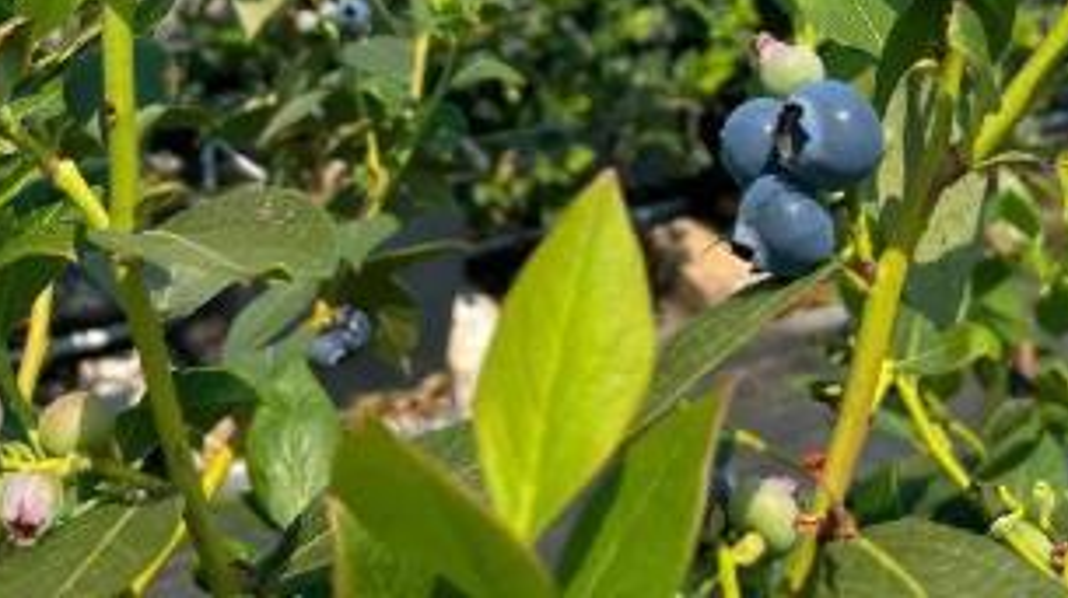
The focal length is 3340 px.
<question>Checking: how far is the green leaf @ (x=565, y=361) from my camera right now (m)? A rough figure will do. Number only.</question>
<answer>0.35</answer>
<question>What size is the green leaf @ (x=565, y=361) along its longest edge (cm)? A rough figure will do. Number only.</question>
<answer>4</answer>
